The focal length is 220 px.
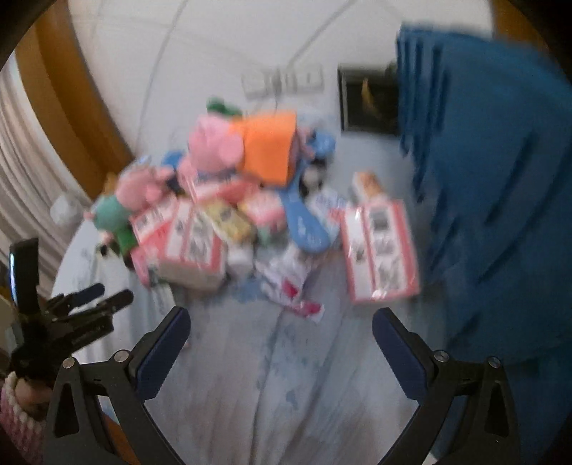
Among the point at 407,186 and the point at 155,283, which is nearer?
the point at 155,283

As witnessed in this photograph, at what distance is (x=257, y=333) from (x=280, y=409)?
105mm

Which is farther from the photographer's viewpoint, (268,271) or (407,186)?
(407,186)

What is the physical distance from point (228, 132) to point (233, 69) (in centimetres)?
44.8

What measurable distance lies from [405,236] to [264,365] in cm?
22.9

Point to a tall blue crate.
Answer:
(501, 196)

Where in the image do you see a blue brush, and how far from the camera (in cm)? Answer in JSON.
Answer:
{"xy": [304, 229], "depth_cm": 29.0}

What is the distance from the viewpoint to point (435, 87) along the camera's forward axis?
0.131 metres

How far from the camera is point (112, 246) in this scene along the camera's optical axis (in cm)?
40.3

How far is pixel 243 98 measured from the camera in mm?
603

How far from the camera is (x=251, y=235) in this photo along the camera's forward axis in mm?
319

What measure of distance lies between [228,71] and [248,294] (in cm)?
66.4

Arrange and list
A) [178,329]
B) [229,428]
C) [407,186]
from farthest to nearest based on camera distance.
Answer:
[407,186], [229,428], [178,329]

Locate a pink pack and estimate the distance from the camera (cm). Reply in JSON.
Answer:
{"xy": [379, 250], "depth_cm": 23.0}

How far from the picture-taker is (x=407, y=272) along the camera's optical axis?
8.41 inches

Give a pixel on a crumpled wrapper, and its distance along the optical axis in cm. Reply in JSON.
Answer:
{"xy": [290, 282], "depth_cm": 28.8}

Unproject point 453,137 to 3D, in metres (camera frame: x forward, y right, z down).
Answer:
(0.124, 0.142, -0.088)

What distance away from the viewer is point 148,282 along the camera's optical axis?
29.6 cm

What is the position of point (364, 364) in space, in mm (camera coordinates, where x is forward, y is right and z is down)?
(222, 98, 143)

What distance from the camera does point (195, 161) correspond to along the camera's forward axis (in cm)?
31.7

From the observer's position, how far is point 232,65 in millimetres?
505
